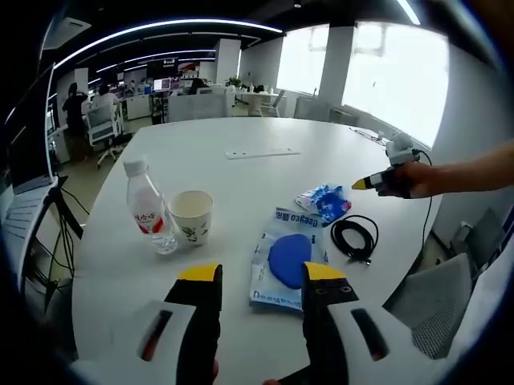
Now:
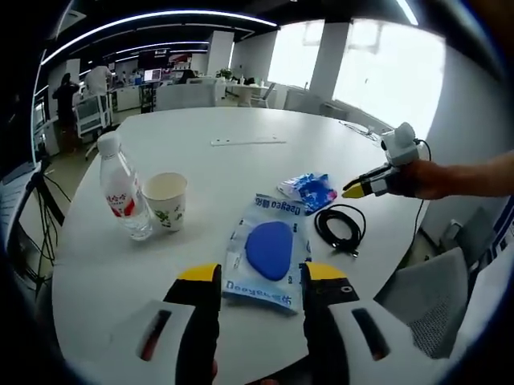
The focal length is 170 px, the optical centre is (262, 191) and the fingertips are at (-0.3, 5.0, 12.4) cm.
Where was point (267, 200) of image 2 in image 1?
[286, 213]
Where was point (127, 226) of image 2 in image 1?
[153, 242]
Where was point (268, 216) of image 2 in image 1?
[288, 229]
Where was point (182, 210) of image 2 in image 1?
[208, 226]
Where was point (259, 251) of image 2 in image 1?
[280, 262]
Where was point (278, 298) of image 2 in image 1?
[299, 304]
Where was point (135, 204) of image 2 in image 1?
[163, 223]
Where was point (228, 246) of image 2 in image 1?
[252, 259]
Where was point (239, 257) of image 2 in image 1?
[263, 269]
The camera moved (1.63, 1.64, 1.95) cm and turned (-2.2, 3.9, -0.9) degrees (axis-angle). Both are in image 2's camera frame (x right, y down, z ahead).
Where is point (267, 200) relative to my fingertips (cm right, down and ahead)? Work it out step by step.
In image 1: (286, 213)
Lens distortion: small
With the camera's turn undone = (286, 213) rotated by (2.2, -3.9, 0.9) degrees = (274, 207)
Disparity in x = 274 − 267 = 7 px, too small to triangulate
Depth ≈ 33.0 cm
Right of the camera = (x − centre x) × depth ÷ focal length = (267 − 262) × 33.0 ÷ 170 = 1.0 cm
Down from the camera = (y − centre y) × depth ÷ focal length = (200 − 191) × 33.0 ÷ 170 = 1.7 cm
Offset = (right, down, depth) − fingertips = (1.0, 1.7, 33.0) − (-0.3, 5.0, 12.4) = (1.3, -3.3, 20.6) cm
Between the fingers? no
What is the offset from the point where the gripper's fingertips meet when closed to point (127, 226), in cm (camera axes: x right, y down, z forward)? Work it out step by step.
In image 1: (153, 242)
Lens distortion: too large to triangulate
Depth ≈ 19.2 cm
Right of the camera ≈ -20.3 cm
Down from the camera ≈ 5.3 cm
Offset = (right, down, depth) − fingertips = (-20.3, 5.3, 19.2) − (-0.3, 5.0, 12.4) = (-20.0, 0.3, 6.8) cm
Between the fingers? no
